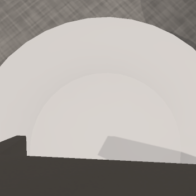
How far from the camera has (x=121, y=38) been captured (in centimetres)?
18.8

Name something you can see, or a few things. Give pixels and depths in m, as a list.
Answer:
- plate (108, 97): 0.188 m

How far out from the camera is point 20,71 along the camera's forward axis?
18.8 centimetres

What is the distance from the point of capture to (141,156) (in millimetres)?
177

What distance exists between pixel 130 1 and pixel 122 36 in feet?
0.136

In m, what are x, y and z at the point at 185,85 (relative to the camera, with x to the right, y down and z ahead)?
(0.068, -0.010, 0.178)

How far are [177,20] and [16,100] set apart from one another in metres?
0.150

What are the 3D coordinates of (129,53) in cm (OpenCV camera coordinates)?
(2.6, -3.5, 18.7)

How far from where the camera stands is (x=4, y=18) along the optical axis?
0.211 meters

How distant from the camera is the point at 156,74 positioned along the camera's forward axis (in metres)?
0.184

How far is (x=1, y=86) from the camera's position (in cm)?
18.6

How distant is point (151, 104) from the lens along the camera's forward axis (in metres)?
0.184

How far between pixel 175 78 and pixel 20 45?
0.132m

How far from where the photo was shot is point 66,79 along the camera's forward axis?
0.192m
